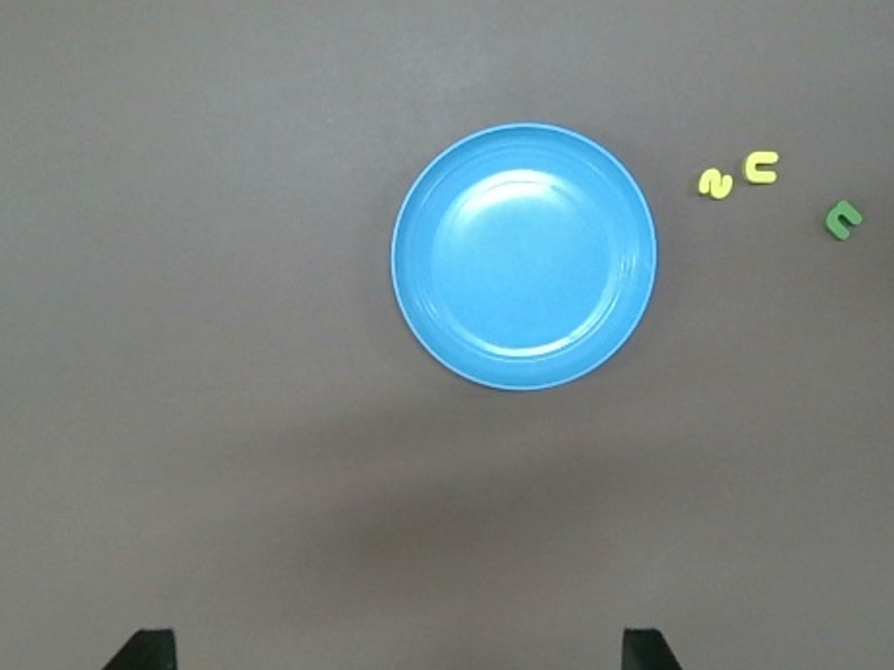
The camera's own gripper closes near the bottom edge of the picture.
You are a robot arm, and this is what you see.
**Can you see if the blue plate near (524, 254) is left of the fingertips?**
No

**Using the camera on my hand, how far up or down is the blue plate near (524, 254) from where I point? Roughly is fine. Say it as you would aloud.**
Up by one hundred five millimetres

